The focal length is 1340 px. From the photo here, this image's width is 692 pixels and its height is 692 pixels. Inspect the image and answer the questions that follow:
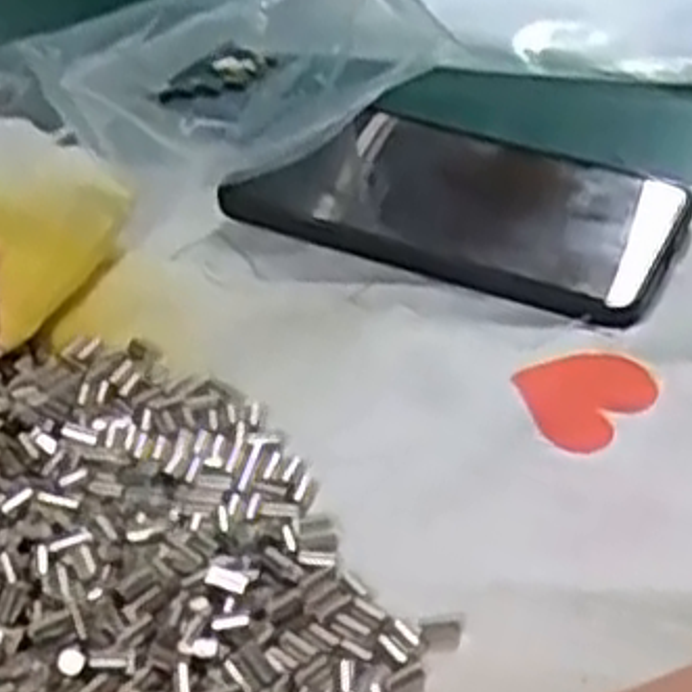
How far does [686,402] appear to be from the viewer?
407 millimetres

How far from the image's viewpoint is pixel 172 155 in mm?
498

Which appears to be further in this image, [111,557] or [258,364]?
[258,364]

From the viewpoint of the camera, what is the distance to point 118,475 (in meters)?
0.40

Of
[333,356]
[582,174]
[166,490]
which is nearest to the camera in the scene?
[166,490]

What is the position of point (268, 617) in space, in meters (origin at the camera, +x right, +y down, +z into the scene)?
(-0.020, 0.072, 0.355)

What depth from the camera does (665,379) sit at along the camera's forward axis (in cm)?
41.7

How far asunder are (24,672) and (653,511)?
0.18m

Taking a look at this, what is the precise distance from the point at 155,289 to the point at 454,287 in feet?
0.35

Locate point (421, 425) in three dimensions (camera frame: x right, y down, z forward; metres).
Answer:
(0.023, 0.024, 0.410)

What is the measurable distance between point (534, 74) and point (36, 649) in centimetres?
35.3

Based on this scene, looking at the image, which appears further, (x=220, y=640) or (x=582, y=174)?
(x=582, y=174)

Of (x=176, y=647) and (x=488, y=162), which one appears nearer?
(x=176, y=647)

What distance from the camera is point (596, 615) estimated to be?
0.34 m

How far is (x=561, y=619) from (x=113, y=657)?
0.378ft

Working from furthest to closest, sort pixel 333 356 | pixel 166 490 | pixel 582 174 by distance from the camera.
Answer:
pixel 582 174
pixel 333 356
pixel 166 490

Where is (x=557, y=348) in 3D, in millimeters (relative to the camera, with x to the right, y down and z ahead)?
(69, 1, 430)

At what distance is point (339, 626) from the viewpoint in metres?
0.35

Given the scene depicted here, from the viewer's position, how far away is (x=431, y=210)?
19.24 inches

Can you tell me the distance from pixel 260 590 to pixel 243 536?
20 millimetres

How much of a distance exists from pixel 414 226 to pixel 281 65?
0.16 metres

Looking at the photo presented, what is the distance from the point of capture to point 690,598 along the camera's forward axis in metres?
0.34

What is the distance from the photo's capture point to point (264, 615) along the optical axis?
1.166 feet
